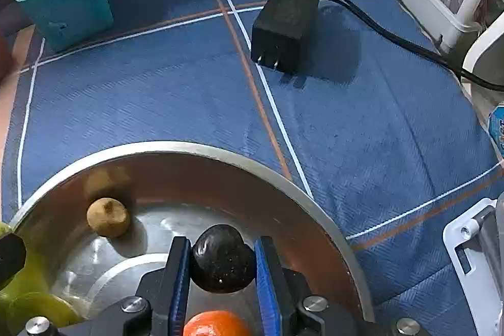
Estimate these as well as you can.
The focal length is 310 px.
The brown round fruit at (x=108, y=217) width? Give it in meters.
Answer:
0.029 meters
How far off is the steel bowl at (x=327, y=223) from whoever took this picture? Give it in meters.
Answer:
0.157 meters
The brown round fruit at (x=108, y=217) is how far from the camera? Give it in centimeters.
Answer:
17.9 centimeters
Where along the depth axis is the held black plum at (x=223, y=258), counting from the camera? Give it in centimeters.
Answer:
11.2 centimeters
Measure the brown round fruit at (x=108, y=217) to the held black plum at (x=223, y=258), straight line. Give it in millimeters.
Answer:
95 millimeters
